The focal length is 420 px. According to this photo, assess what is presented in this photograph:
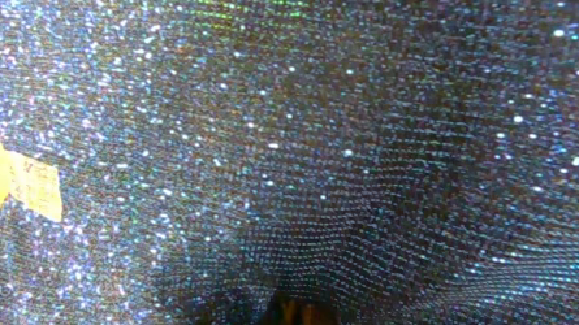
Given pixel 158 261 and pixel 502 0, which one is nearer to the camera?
pixel 502 0

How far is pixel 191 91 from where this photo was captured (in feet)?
0.39

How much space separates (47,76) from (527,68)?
13.7cm

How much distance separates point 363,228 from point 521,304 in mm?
44

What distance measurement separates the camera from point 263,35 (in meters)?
0.11

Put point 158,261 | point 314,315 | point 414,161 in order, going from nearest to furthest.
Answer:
point 314,315
point 414,161
point 158,261

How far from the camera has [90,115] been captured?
13.1cm

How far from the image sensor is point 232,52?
0.11 m

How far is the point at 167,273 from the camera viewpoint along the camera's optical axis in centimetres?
12.6

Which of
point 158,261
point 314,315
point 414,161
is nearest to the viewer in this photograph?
point 314,315

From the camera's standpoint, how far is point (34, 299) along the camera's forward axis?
0.483ft

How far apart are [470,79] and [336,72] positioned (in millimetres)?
32

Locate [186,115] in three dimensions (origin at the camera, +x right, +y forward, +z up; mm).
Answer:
(-29, 121, 14)

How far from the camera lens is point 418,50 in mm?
102

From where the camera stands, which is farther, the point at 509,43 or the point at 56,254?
the point at 56,254

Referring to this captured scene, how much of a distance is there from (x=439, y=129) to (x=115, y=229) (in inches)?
3.97

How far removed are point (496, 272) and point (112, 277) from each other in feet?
0.37

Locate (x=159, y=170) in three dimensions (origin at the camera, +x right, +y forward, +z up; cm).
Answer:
(-3.9, 12.6, -0.3)

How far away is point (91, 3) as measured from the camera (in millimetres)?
122

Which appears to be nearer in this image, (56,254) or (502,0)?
(502,0)

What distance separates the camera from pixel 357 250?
0.366 feet

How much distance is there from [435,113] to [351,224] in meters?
0.04

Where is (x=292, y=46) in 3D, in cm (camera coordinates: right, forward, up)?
(0.1, 10.9, 3.0)
